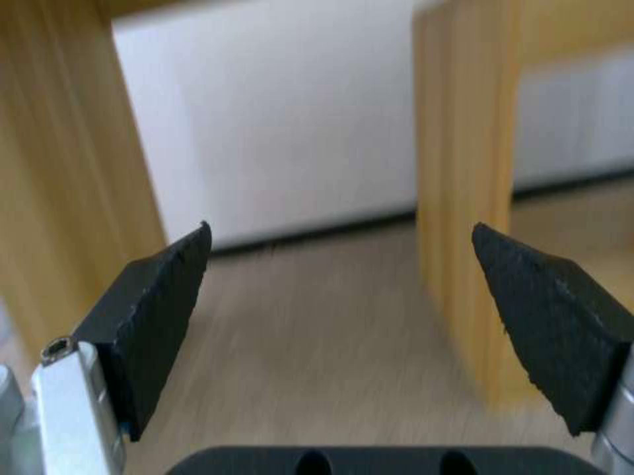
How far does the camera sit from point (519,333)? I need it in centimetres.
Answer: 9.8 centimeters.
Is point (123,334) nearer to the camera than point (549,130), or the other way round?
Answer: Point (123,334).
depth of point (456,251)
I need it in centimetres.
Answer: 55.4 centimeters.
